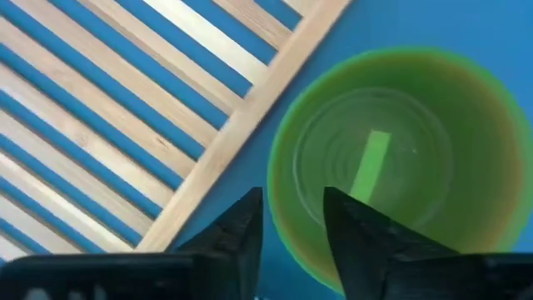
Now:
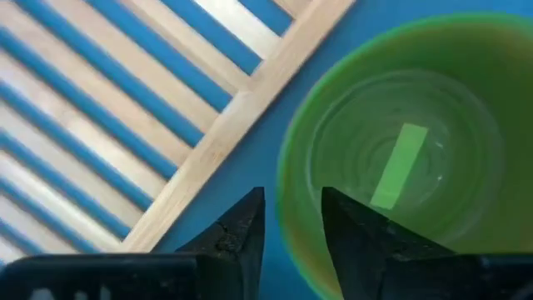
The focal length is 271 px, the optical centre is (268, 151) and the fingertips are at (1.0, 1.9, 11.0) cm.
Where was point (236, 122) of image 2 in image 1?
[233, 137]
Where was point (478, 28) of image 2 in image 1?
[420, 55]
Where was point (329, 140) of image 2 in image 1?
[312, 149]
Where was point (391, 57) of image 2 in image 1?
[356, 79]
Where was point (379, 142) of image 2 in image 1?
[352, 147]
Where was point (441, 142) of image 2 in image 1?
[403, 145]
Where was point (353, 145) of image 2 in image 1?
[333, 152]
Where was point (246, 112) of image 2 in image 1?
[242, 129]
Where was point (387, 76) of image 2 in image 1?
[354, 92]
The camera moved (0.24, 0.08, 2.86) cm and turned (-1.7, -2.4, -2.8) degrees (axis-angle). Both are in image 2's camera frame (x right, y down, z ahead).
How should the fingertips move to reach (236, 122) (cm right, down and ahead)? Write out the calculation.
Match in image 1: (233, 137)
Lens distortion: small
Corrected for the turn = (233, 137) rotated by (1.7, 2.4, 2.8) degrees = (245, 128)
Disparity in x = 245 - 236 = 9 px, too small to triangulate
Depth by eye ≈ 15.1 cm
Right of the camera = (x - centre x) × depth / focal length = (236 - 268) × 15.1 / 271 = -1.8 cm
Down from the camera = (y - centre y) × depth / focal length = (122 - 151) × 15.1 / 271 = -1.6 cm
Offset = (right, down, depth) - fingertips = (-1.8, -1.6, 15.1) - (1.0, 1.9, 11.0) = (-2.8, -3.5, 4.1) cm
Between the fingers? no
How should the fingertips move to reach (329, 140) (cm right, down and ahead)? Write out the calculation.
Match in image 1: (312, 149)
Lens distortion: small
Corrected for the turn = (312, 149) rotated by (1.7, 2.4, 2.8) degrees = (324, 143)
Disparity in x = 324 - 329 = -5 px, too small to triangulate
Depth by eye ≈ 14.6 cm
Right of the camera = (x - centre x) × depth / focal length = (329 - 268) × 14.6 / 271 = 3.3 cm
Down from the camera = (y - centre y) × depth / focal length = (140 - 151) × 14.6 / 271 = -0.6 cm
Offset = (right, down, depth) - fingertips = (3.3, -0.6, 14.6) - (1.0, 1.9, 11.0) = (2.3, -2.5, 3.6) cm
Between the fingers? no
